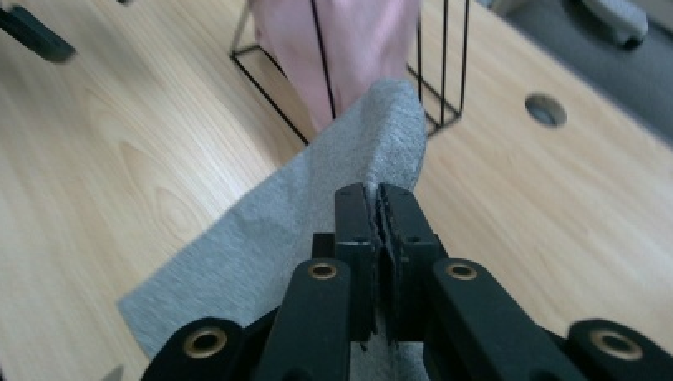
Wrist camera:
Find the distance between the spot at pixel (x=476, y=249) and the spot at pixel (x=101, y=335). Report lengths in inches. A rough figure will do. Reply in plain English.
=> Straight-line distance, the spot at pixel (x=476, y=249) to the spot at pixel (x=101, y=335): 11 in.
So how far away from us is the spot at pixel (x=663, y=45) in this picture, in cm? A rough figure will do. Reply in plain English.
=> The spot at pixel (x=663, y=45) is at a depth of 153 cm.
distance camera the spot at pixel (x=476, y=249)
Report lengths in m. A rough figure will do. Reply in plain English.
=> From the lens, the spot at pixel (x=476, y=249) is about 0.31 m away.
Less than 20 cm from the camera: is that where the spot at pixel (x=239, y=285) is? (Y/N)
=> N
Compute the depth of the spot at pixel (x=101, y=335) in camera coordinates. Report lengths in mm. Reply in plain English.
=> The depth of the spot at pixel (x=101, y=335) is 236 mm.
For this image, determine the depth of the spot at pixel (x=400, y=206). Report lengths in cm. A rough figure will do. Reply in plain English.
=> The distance from the camera to the spot at pixel (x=400, y=206) is 10 cm.
